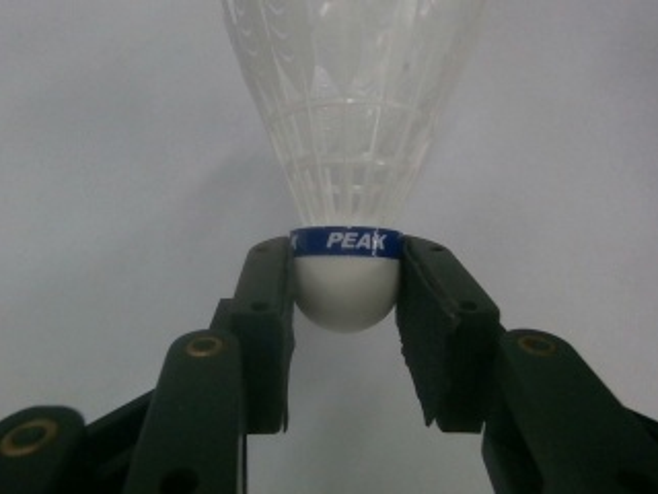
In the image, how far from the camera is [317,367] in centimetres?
14.7

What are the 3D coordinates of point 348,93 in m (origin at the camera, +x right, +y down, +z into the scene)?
(0.003, -0.026, 0.075)

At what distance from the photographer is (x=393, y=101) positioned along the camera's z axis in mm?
77

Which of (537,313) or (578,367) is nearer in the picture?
(578,367)

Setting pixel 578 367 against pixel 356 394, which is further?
pixel 356 394

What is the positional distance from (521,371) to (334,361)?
0.295ft

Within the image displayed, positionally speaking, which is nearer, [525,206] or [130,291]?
[130,291]

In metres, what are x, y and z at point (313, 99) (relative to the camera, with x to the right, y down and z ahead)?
(-0.003, -0.025, 0.077)

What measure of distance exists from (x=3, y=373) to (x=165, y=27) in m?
0.130

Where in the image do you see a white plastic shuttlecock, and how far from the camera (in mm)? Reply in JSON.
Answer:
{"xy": [350, 124], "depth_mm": 77}

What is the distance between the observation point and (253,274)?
0.084m

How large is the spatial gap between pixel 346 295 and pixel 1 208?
0.113m

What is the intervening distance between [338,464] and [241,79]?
0.461ft

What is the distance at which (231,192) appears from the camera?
155mm

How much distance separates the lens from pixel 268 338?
0.073 meters

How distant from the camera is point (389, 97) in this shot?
3.01 inches

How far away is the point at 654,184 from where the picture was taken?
0.227 metres

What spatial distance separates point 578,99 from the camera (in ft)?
0.745
